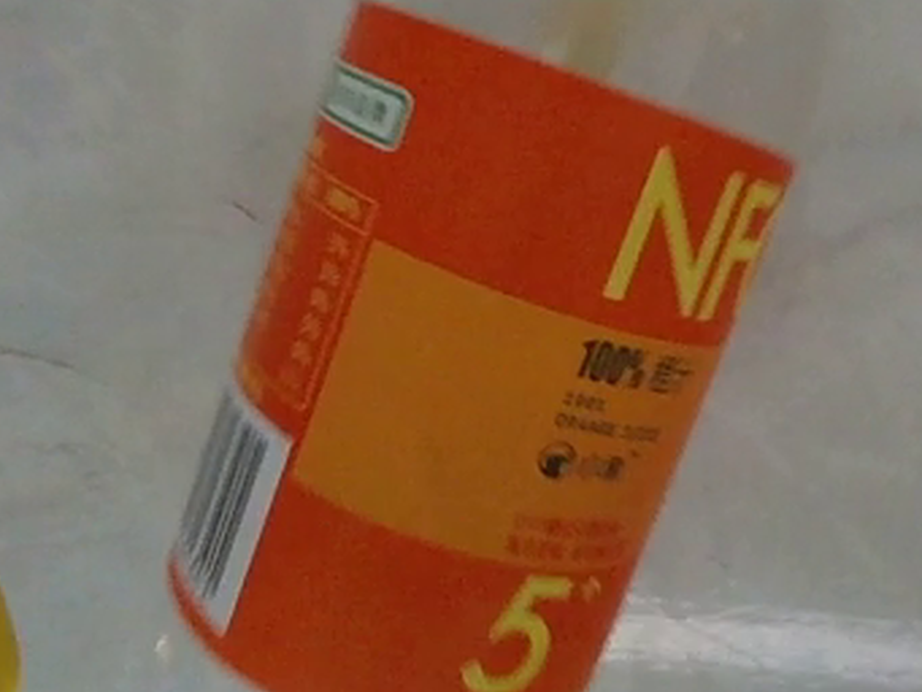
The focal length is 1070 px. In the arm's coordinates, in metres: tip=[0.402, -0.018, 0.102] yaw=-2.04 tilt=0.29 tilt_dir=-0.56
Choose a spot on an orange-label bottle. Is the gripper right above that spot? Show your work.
Orange-label bottle: pixel (490, 436)
Where the gripper would land: (533, 524)
Offset right in the picture: about -0.005 m
Offset up in the picture: about 0.010 m
Picture right, in the arm's axes = (cos(yaw), sin(yaw)) = (cos(-2.04), sin(-2.04)) = (-0.452, -0.892)
Picture up, in the arm's axes = (-sin(yaw), cos(yaw)) = (0.892, -0.452)
Move = offset right * picture right + offset up * picture up = -0.005 * (-0.452, -0.892) + 0.010 * (0.892, -0.452) = (0.011, 0.000) m
New position = tip + move = (0.402, -0.018) + (0.011, 0.000) = (0.413, -0.018) m
Length of the move = sqrt(0.011^2 + 0.000^2) = 0.011 m
Lined up (within 0.02 m)? 0.011 < 0.02, so yes
